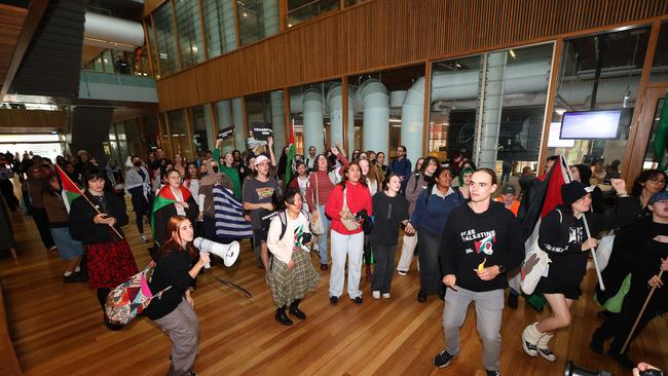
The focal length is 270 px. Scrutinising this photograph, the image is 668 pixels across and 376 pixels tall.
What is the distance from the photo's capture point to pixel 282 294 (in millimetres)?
2957

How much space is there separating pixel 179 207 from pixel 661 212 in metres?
4.90

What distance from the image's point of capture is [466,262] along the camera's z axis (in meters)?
2.16

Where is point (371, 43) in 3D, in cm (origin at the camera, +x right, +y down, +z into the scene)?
(92, -355, 669)

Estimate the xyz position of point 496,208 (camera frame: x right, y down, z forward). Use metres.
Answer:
(1.25, 0.15, 2.09)

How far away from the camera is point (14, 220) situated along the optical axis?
26.5ft

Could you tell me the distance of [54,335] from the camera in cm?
302

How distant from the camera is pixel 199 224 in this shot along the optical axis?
4.39m

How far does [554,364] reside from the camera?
251 cm

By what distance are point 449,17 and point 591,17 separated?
228cm

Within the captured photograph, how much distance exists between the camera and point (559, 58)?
15.5ft

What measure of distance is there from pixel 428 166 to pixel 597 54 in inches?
147

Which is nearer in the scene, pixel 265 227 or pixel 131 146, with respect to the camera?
pixel 265 227

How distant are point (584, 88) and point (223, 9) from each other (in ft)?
35.1

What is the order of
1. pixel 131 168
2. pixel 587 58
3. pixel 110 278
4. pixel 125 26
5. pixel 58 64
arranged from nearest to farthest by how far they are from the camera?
1. pixel 110 278
2. pixel 58 64
3. pixel 587 58
4. pixel 131 168
5. pixel 125 26

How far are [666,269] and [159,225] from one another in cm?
508

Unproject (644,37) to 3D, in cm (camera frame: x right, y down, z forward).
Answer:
(481, -233, 420)

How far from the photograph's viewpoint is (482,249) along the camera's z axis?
209cm

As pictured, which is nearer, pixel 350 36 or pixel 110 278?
pixel 110 278

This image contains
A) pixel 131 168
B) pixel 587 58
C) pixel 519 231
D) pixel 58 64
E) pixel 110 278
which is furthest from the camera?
pixel 131 168

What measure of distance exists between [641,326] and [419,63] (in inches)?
219

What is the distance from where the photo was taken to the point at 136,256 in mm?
5207

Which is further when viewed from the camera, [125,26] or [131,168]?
[125,26]
